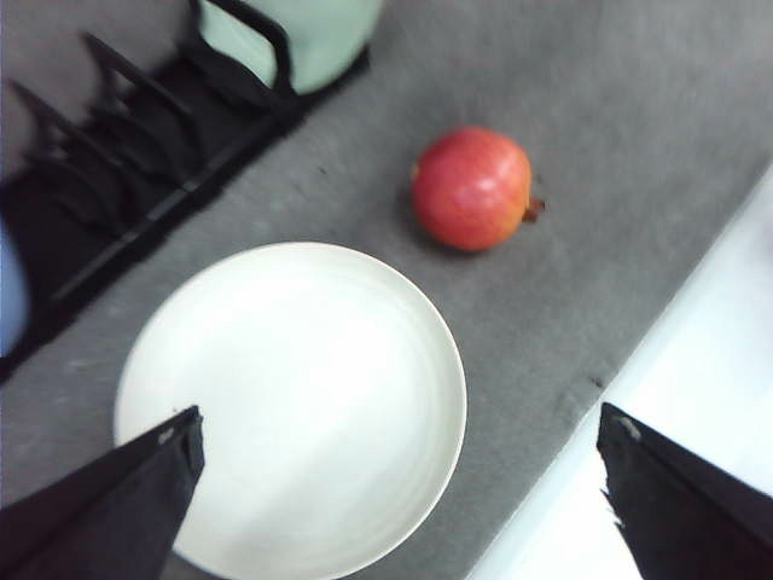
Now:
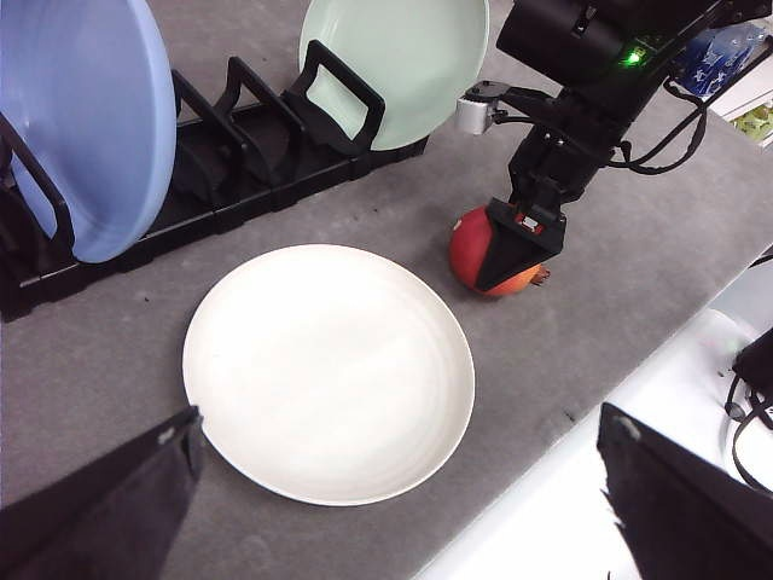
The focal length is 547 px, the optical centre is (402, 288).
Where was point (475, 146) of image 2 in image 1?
[435, 33]
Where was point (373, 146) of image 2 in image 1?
[297, 85]
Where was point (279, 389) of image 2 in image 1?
[242, 444]
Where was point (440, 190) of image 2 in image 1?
[398, 115]
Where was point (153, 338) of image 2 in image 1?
[95, 417]
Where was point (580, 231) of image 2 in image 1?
[587, 115]
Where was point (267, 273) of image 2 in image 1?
[197, 307]
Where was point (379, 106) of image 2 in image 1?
[282, 37]
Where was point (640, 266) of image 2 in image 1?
[674, 142]
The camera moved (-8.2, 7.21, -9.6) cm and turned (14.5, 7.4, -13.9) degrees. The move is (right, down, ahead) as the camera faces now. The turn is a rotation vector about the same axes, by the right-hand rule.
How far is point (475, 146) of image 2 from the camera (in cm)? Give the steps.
In image 1: (435, 33)
Lens distortion: small
Without the rotation = (435, 33) rotated by (-14.5, -7.4, 13.9) degrees = (404, 192)
Disparity in x = 404 − 475 = -71 px
Pixels from centre = 404 − 402 = 2 px
Depth = (focal length × move right − pixels from centre × move ahead) ÷ disparity = (547 × (-8.2) − 2 × (-9.6)) ÷ (-71) = (-4485.4 − (-19.2)) ÷ (-71) = -4466.2 ÷ (-71) = 62.9 cm
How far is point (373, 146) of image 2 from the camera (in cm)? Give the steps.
In image 1: (297, 85)
Lens distortion: small
Without the rotation = (297, 85) rotated by (-14.5, -7.4, 13.9) degrees = (265, 201)
Disparity in x = 265 − 373 = -108 px
Pixels from centre = 265 − 402 = -137 px
Depth = (focal length × move right − pixels from centre × move ahead) ÷ disparity = (547 × (-8.2) − (-137) × (-9.6)) ÷ (-108) = (-4485.4 − 1315.2) ÷ (-108) = -5800.6 ÷ (-108) = 53.7 cm
